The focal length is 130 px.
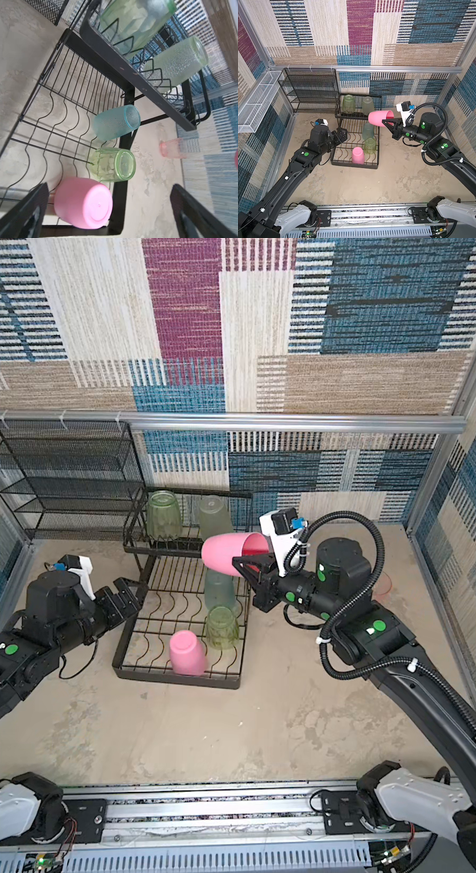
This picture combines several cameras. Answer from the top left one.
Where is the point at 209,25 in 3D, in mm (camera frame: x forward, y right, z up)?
(465, 305, 295)

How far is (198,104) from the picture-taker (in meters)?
0.825

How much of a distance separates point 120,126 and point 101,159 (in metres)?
0.087

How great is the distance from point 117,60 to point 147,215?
0.510 m

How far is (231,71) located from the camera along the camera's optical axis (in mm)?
643

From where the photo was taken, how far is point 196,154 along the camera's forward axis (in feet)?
2.490

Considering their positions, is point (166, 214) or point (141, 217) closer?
point (141, 217)

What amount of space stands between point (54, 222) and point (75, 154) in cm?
13.3

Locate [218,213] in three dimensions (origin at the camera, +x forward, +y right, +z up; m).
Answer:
(0.635, 0.435, -0.388)

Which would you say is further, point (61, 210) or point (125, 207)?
point (125, 207)

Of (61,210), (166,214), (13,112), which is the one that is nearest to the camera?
(61,210)

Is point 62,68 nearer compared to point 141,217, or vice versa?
point 62,68

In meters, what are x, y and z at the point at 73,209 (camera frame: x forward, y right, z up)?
(0.213, -0.073, -0.136)

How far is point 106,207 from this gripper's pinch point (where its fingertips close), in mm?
161

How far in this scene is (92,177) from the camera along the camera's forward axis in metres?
0.339

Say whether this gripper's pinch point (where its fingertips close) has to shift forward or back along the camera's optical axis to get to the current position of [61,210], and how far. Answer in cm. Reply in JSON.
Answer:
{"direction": "forward", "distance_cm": 14.7}

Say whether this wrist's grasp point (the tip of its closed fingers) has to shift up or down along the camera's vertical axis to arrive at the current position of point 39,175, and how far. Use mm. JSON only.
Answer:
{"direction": "down", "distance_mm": 62}

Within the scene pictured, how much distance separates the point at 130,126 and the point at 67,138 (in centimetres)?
15.0

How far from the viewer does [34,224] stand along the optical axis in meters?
0.071

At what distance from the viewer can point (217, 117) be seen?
73.9 cm

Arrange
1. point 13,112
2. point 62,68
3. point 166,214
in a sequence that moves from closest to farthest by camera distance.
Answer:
point 13,112 → point 62,68 → point 166,214

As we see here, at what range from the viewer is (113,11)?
187mm

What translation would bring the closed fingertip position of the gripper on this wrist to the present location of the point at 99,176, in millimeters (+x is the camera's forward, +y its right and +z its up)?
(226, -39, -80)

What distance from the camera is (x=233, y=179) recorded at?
631 millimetres

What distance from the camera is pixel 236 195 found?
61.0 centimetres

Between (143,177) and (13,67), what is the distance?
1.668ft

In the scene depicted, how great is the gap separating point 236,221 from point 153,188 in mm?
373
